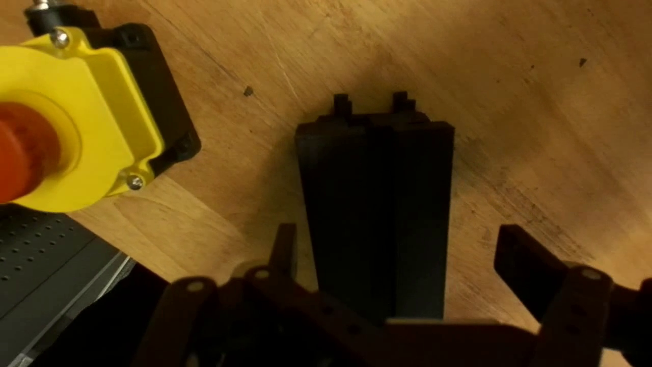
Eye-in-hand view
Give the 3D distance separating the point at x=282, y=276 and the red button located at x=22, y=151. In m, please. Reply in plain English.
~0.107 metres
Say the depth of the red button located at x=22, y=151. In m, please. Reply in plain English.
0.136 metres.
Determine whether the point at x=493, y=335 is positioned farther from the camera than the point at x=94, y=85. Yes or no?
No
